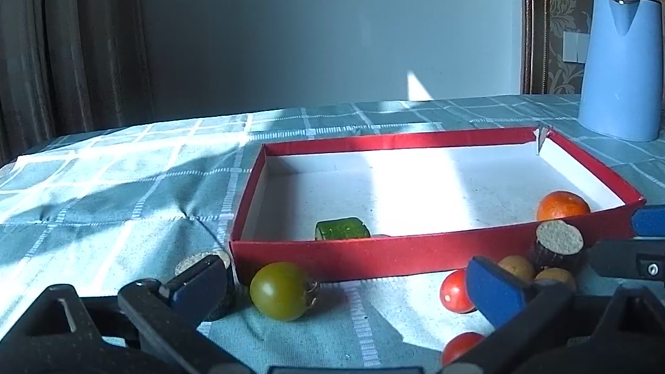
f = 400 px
1. Pulled directly away from the camera, would the green tomato at 282,291 lead the way ahead of the blue kettle?
no
2. If the blue kettle were slid straight up to the top edge of the photo, would it still be in the left half?
no
3. Scanning the photo from top to bottom, do you reach the green tomato at 282,291 before the blue kettle?
no
4. Suppose the arm on whichever side of the frame is closer handles the blue kettle. Is that the left-side arm?
no
5. If the image is covered over from the top downward, is the green tomato at 282,291 hidden before the blue kettle?
no
6. In 'the green tomato at 282,291 is ___ the camera than the blue kettle', which phrase, farther from or closer to, would make the sentence right?
closer to
